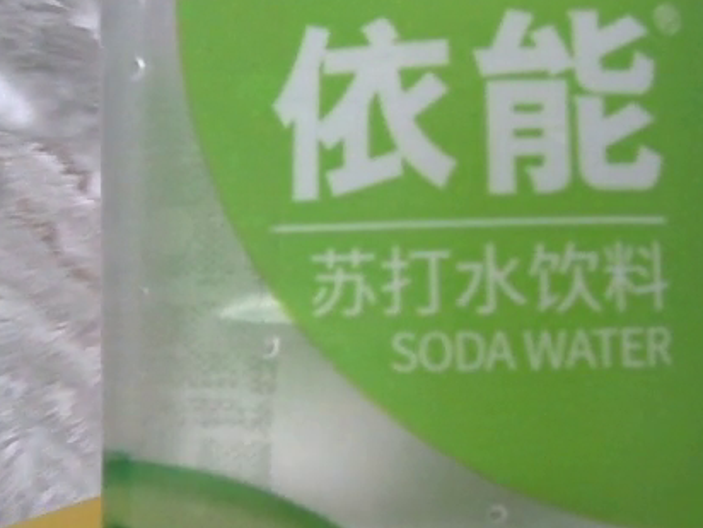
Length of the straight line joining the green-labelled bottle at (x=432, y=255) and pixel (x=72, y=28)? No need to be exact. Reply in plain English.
That's roughly 21 centimetres.
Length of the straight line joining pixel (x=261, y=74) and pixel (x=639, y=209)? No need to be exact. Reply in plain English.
That's roughly 3 centimetres.
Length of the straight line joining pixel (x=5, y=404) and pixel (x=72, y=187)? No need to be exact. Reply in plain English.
That's roughly 7 centimetres.
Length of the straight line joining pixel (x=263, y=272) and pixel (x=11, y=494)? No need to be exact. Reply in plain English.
That's roughly 18 centimetres.
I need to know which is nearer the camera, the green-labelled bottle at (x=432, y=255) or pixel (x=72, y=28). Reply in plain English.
The green-labelled bottle at (x=432, y=255).
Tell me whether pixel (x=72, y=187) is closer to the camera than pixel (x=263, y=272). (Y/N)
N
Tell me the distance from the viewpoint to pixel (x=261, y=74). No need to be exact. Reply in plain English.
Around 6 centimetres.
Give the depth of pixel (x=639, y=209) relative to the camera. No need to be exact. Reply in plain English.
It's roughly 5 centimetres from the lens.
